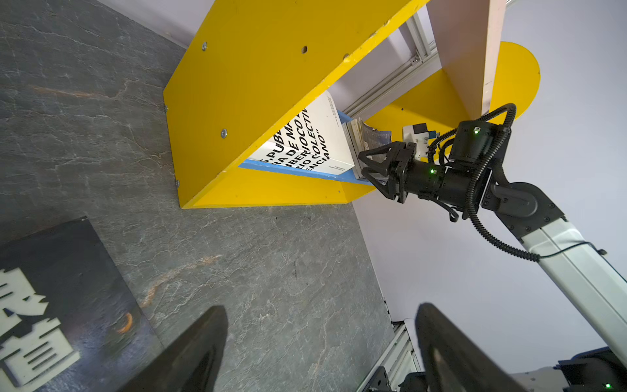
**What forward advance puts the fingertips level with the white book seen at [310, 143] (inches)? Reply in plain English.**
In the pointing direction, the distance still to close between the jaws and the white book seen at [310, 143] is 10.0 inches.

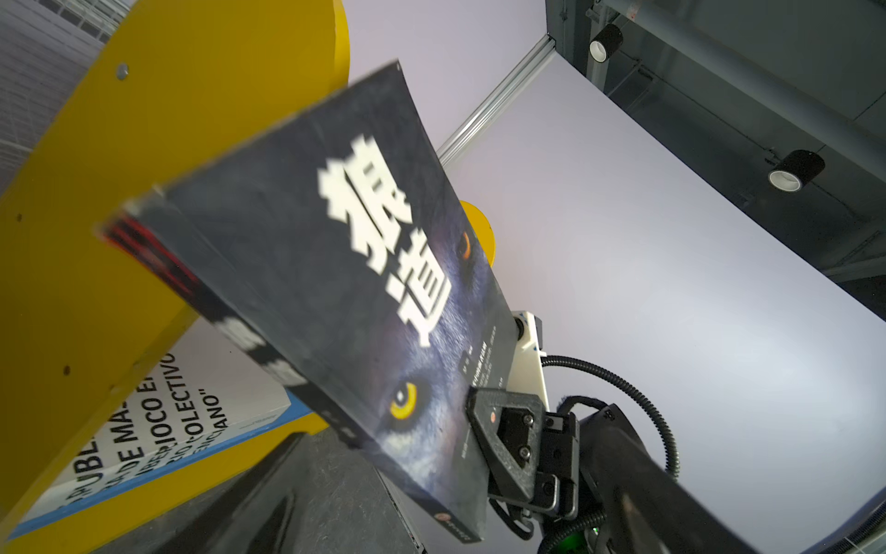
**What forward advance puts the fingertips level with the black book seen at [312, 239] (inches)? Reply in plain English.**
In the pointing direction, the distance still to close between the jaws and the black book seen at [312, 239] is 1.5 inches.

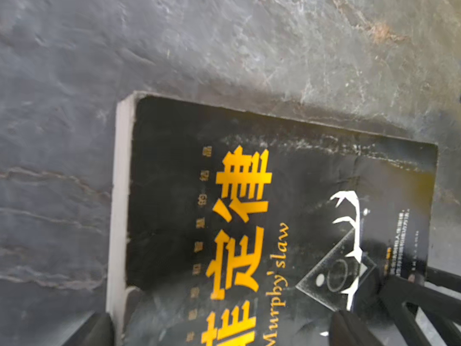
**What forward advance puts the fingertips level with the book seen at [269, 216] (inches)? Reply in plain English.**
In the pointing direction, the distance still to close between the jaws and the book seen at [269, 216] is 1.5 inches.

